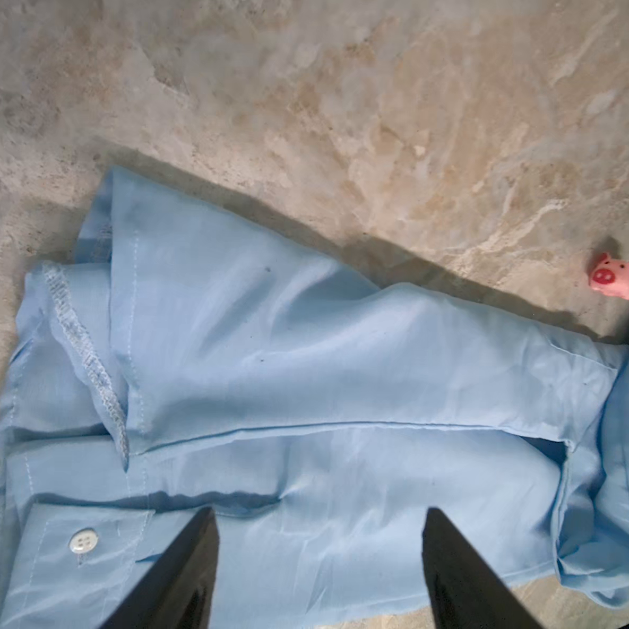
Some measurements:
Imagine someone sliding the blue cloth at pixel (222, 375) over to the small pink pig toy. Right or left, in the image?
right

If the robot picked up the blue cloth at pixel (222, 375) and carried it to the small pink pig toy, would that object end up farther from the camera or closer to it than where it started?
farther

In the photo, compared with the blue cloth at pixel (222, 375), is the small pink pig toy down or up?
up

